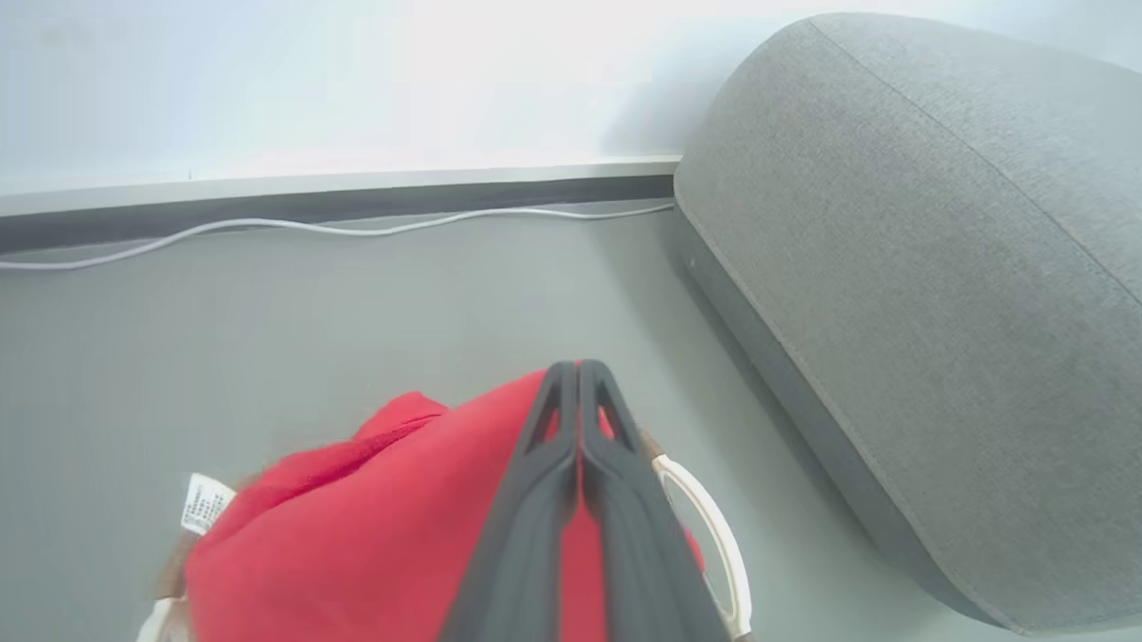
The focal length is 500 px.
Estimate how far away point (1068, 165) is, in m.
0.330
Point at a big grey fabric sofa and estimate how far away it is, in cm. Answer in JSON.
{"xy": [951, 286], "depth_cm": 35.1}
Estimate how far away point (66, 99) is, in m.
0.399
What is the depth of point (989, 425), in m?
0.338
